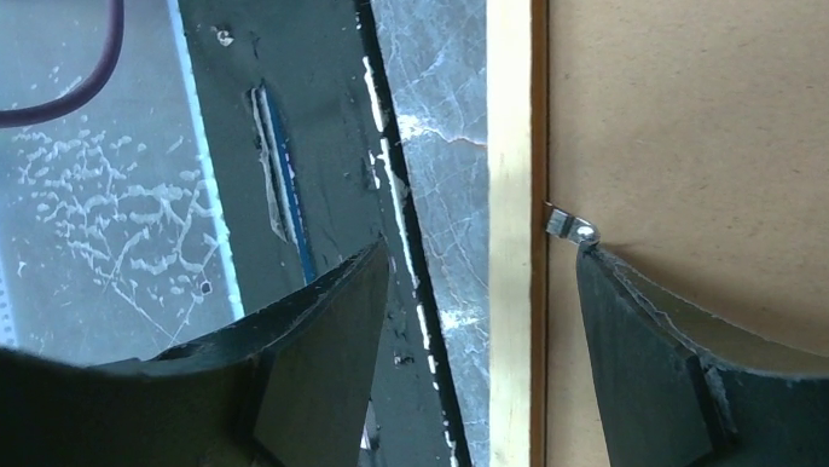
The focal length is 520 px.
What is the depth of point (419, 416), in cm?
21.0
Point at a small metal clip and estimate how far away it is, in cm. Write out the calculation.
Location: (573, 229)
Opposite edges: (548, 218), (598, 240)
Apparent size = √((598 - 548)² + (240 - 218)²) = 55 px
Actual size ≈ 1.6 cm
Distance = focal length · actual size / apparent size = 520 · 1.6 / 55 = 15.1 cm
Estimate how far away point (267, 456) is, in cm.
6.9
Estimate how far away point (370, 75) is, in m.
0.205
